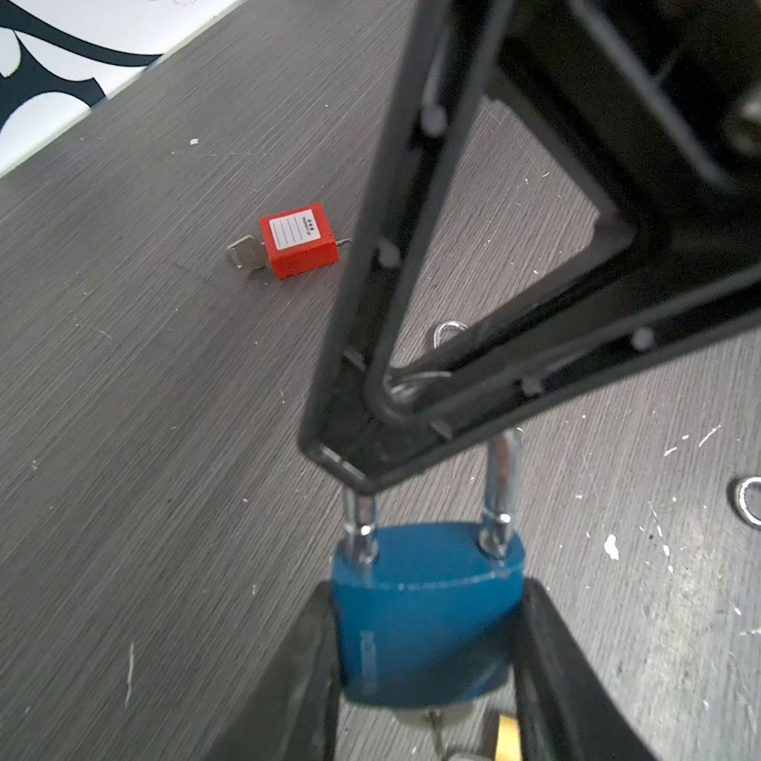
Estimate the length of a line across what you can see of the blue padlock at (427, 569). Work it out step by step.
True span: about 3.6 cm
Edge pixels: (332, 573), (523, 566)
Span in pixels = sqrt((523 - 332)^2 + (573 - 566)^2) = 191 px
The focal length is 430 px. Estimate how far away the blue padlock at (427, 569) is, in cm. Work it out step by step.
Distance = focal length * true span / span in pixels = 430 * 3.6 / 191 = 8.1 cm
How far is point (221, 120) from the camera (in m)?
0.38
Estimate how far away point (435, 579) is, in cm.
7.7
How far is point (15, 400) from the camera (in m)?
0.26
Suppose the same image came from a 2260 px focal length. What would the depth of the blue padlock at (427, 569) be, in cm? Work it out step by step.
Distance = focal length * true span / span in pixels = 2260 * 3.6 / 191 = 42.6 cm
